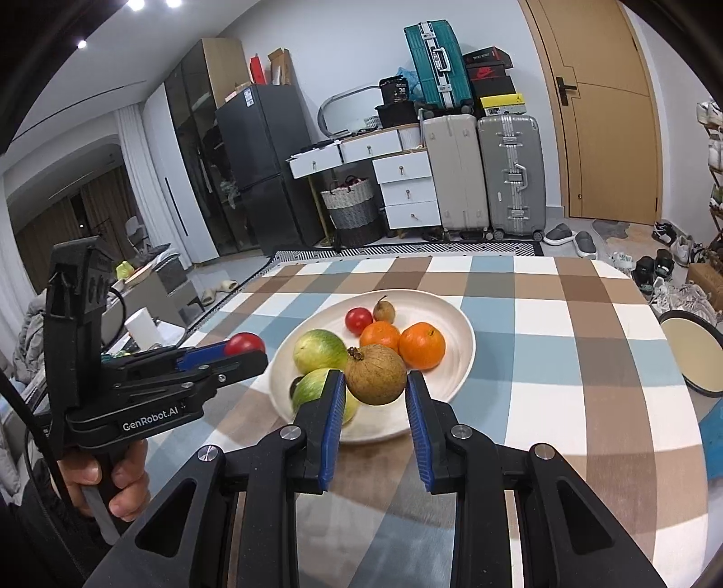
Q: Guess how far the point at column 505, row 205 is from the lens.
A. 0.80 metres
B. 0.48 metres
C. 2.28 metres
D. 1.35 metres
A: D
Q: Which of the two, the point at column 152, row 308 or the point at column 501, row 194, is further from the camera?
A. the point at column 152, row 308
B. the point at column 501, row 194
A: B
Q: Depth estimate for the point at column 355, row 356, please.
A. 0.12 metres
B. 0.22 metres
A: A
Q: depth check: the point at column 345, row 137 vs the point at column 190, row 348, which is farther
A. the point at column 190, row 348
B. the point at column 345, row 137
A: B
